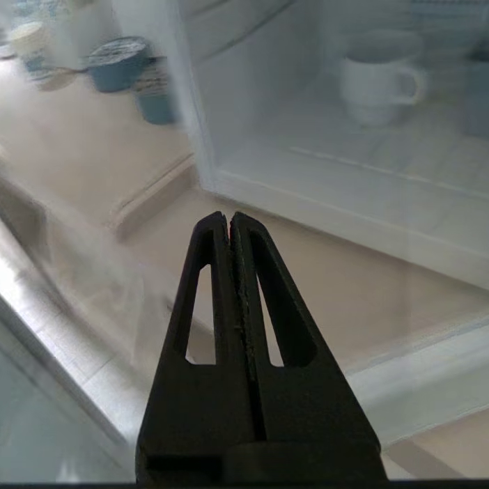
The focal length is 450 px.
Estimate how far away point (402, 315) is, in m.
0.376
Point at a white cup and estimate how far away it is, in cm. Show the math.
Pixel: (382, 79)
Opposite edges: (379, 29), (387, 124)
Size in pixels = sqrt((387 - 379)^2 + (124 - 29)^2) = 95 px
True size: about 9.3 cm
Depth = focal length * true size / size in pixels = 450 * 9.3 / 95 = 44.1 cm
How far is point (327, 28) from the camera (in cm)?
53.2
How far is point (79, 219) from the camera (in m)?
0.598
